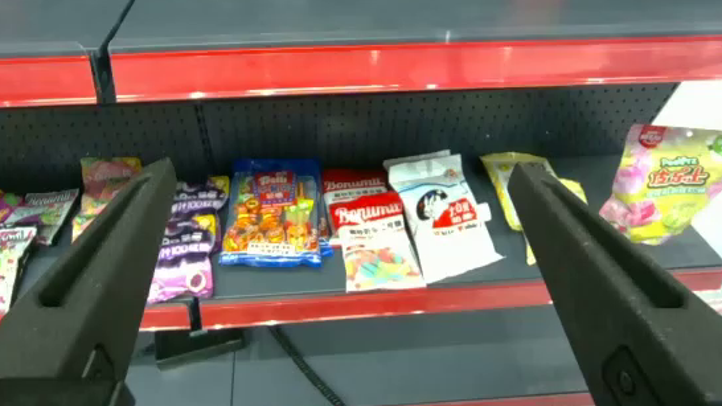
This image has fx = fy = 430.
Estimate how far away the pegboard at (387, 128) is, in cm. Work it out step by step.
Actual span ≈ 86.1 cm
Endpoints: (207, 136), (653, 118)
Span in the image = √((653 − 207)² + (136 − 118)²) = 446 px
Depth = focal length × actual span ÷ span in the image = 430 × 86.1 ÷ 446 = 83.0 cm
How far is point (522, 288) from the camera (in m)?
0.692
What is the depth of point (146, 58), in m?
0.367
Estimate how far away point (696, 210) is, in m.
0.692
